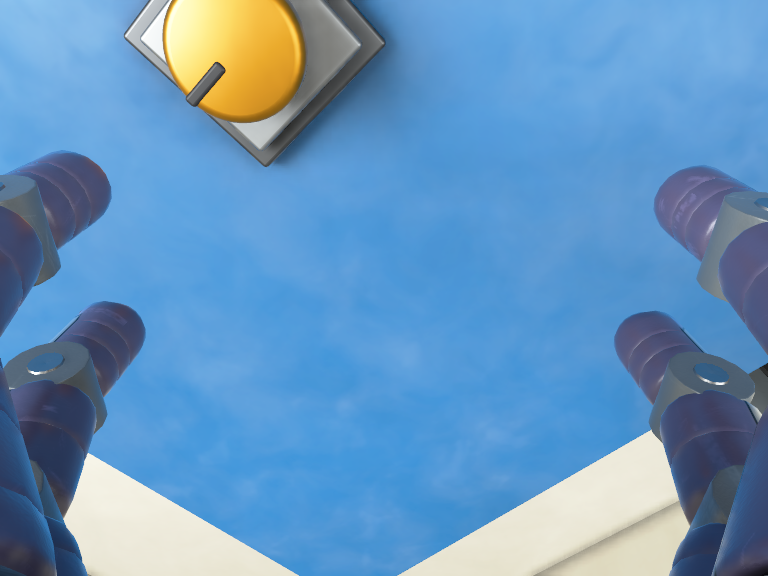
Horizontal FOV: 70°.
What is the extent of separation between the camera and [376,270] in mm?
301

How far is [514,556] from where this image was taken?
161.9 centimetres

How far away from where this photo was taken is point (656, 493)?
148.5 centimetres

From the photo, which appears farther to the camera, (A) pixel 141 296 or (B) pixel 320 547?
(B) pixel 320 547

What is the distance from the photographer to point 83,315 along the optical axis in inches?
6.07

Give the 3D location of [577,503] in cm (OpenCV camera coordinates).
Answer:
(52.7, 58.7, 150.4)

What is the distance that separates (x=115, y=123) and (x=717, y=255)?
25.4 centimetres

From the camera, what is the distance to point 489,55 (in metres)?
0.247

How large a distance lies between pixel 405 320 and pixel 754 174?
0.193m

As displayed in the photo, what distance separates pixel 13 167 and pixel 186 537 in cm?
155.4

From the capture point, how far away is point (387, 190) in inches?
10.95

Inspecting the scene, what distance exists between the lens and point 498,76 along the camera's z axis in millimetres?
251

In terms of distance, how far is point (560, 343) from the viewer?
326mm

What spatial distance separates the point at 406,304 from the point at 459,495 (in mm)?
165

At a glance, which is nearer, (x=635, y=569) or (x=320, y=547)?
(x=320, y=547)

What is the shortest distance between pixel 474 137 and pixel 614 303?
128mm

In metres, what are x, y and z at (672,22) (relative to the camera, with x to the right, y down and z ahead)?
(0.126, -0.116, 0.240)

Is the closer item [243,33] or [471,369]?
[243,33]

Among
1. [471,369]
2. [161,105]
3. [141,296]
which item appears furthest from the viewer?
[471,369]

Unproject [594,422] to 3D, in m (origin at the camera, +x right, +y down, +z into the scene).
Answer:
(0.136, 0.087, 0.358)

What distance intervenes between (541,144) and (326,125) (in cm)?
10.4

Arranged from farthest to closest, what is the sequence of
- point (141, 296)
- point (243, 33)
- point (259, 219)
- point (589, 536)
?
1. point (589, 536)
2. point (141, 296)
3. point (259, 219)
4. point (243, 33)

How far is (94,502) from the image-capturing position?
1492mm
